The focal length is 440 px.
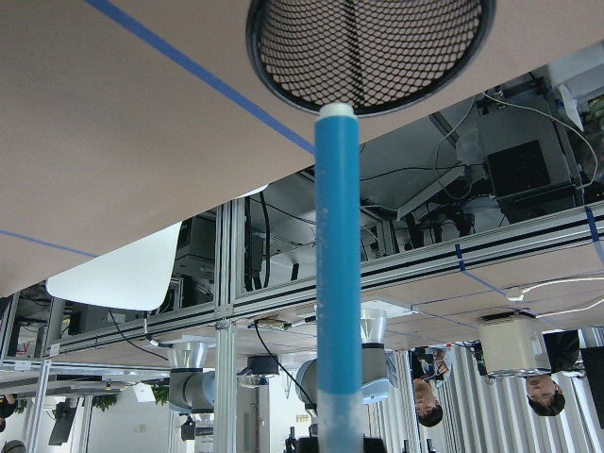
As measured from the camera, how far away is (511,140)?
1370mm

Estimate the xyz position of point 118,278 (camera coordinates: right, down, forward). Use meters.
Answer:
(-0.507, 0.149, 1.202)

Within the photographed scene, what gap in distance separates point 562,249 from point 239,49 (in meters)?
0.761

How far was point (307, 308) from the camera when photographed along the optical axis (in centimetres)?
114.9

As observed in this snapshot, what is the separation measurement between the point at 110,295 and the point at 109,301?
17 millimetres

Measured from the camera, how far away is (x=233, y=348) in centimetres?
128.8

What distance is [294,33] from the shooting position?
195 millimetres

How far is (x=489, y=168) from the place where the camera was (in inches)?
54.18

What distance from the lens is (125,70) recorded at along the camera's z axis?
11.81 inches

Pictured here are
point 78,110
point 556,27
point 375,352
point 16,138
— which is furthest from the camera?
point 375,352

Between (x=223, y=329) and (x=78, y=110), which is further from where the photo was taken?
(x=223, y=329)

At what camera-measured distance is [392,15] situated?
0.200 meters

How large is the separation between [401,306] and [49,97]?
3.295ft

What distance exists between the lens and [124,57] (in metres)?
0.289

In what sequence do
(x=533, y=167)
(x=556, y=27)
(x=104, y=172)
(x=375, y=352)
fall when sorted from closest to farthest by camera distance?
(x=556, y=27), (x=104, y=172), (x=375, y=352), (x=533, y=167)

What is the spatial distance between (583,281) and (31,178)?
1130 mm

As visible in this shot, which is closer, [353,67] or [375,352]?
[353,67]

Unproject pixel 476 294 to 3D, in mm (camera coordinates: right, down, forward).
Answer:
(446, 180, 1117)

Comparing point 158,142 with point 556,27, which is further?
point 158,142

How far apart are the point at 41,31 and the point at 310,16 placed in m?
0.179

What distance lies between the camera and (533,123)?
1.348 m

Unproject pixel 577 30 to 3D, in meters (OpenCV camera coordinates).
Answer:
(0.180, -0.127, 0.283)

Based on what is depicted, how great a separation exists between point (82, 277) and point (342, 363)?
1.180 metres
